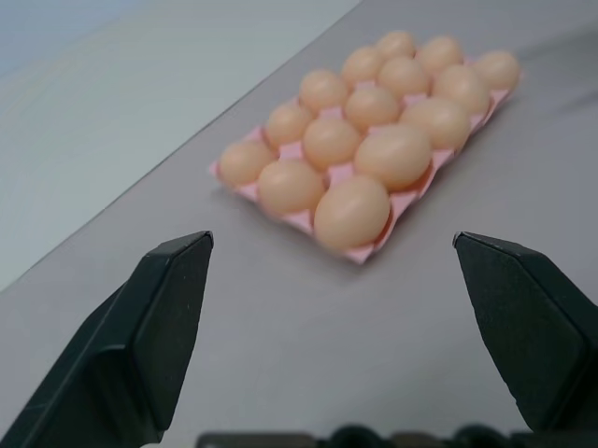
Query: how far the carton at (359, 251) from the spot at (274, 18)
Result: about 44.0 centimeters
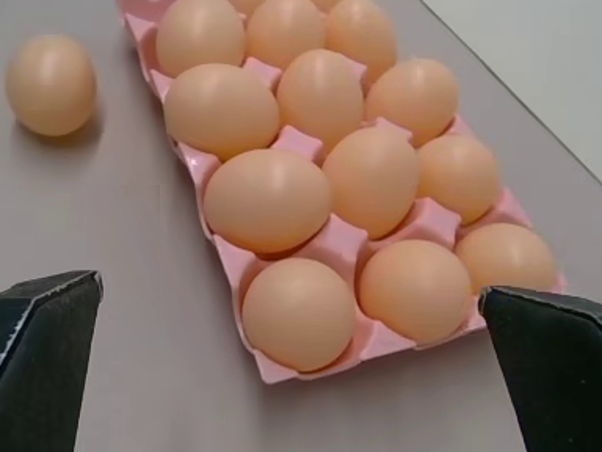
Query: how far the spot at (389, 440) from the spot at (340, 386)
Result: about 2.6 centimeters
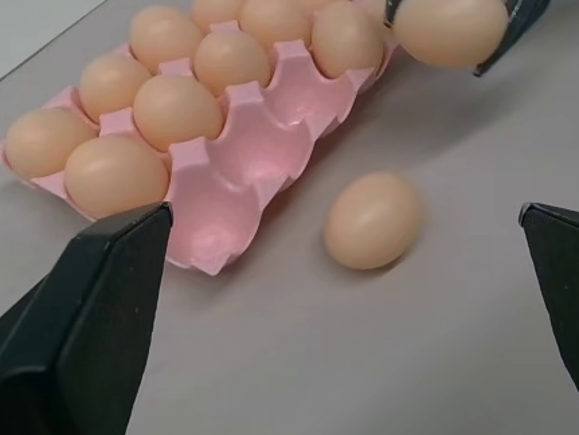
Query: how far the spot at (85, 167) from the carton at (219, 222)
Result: about 6.0 centimeters
